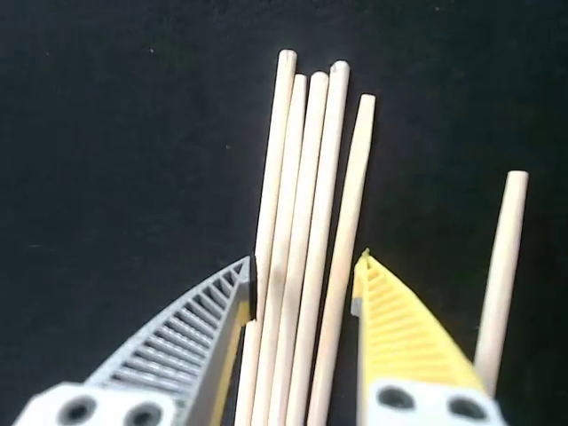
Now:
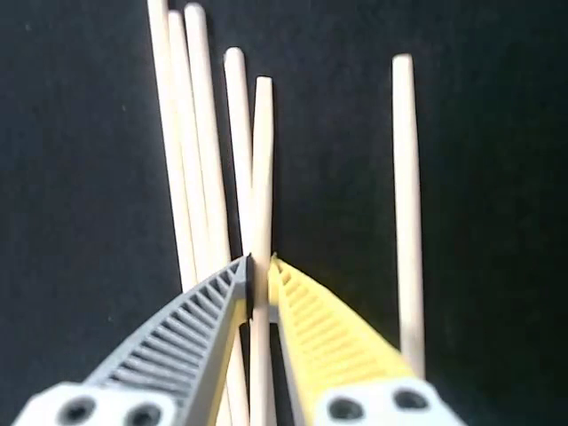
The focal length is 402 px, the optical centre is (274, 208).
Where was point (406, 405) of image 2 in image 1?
on the gripper
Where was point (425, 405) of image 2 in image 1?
on the gripper
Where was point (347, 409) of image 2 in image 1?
on the gripper
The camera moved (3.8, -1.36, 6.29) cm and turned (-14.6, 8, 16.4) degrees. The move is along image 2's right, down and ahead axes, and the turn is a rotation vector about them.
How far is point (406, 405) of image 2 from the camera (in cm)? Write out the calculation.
Match in image 1: it moves with the camera, so can't triangulate
Depth ≈ 7.7 cm
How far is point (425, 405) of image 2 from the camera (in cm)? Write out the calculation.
Match in image 1: it moves with the camera, so can't triangulate
Depth ≈ 7.4 cm
